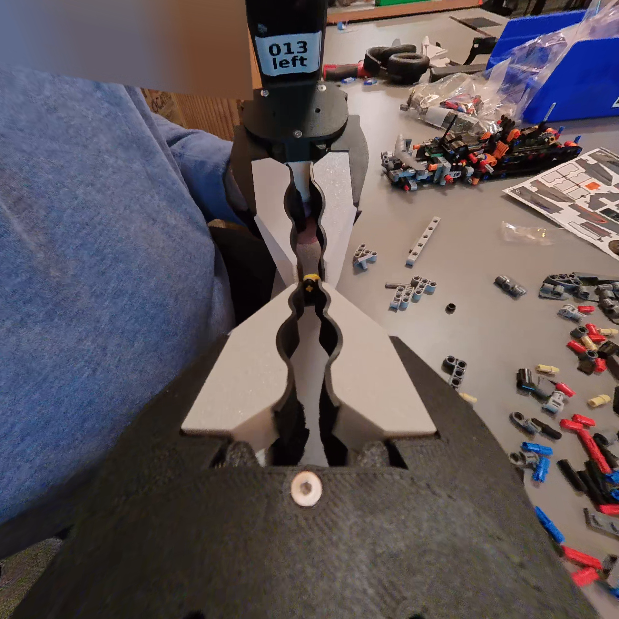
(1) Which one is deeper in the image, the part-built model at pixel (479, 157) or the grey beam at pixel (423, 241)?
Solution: The part-built model
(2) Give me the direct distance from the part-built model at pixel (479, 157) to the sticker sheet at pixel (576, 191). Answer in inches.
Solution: ~4.7 inches
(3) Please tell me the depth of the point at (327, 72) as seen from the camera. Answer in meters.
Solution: ~0.691 meters
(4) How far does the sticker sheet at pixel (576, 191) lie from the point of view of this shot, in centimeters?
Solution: ~31.7 centimeters
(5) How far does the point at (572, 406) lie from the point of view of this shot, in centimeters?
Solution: ~18.1 centimeters
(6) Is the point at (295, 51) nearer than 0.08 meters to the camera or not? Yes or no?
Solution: No
